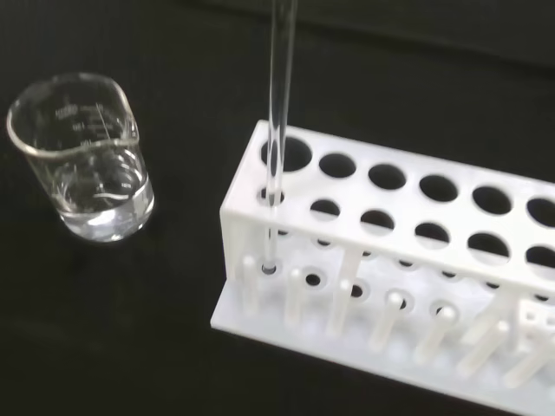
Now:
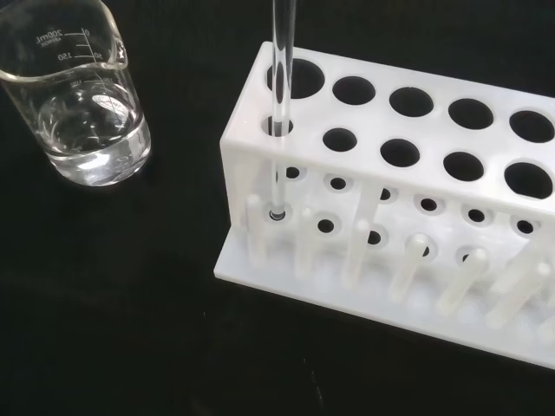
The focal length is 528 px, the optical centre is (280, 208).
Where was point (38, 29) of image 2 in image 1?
[57, 102]
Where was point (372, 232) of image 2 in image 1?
[355, 286]
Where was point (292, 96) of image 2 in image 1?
[284, 170]
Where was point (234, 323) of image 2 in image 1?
[229, 371]
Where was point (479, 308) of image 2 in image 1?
[450, 357]
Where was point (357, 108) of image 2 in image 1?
[341, 181]
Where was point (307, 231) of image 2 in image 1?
[296, 287]
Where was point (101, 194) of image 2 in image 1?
[106, 248]
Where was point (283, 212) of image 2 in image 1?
[274, 267]
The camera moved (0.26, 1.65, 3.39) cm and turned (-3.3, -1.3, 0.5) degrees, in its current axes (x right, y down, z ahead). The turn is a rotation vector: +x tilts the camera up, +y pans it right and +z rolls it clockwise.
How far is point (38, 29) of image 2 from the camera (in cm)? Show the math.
Same point in image 1: (57, 102)
Lens distortion: small
Corrected for the turn = (57, 102) rotated by (3.3, 1.3, -0.5) degrees = (67, 73)
Parallax in y = 73 − 29 = 44 px
Pixels from centre = 73 − 208 = -135 px
Depth = (focal length × move down − pixels from centre × move ahead) ÷ parallax = (528 × 1.65 − (-135) × 3.39) ÷ 44 = (871.2 − (-457.65)) ÷ 44 = 1328.85 ÷ 44 = 30.2 cm
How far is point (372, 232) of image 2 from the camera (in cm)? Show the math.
Same point in image 1: (355, 286)
Lens distortion: small
Corrected for the turn = (355, 286) rotated by (3.3, 1.3, -0.5) degrees = (367, 255)
Parallax in y = 255 − 232 = 23 px
Pixels from centre = 255 − 208 = 47 px
Depth = (focal length × move down − pixels from centre × move ahead) ÷ parallax = (528 × 1.65 − 47 × 3.39) ÷ 23 = (871.2 − 159.33) ÷ 23 = 711.87 ÷ 23 = 31.0 cm
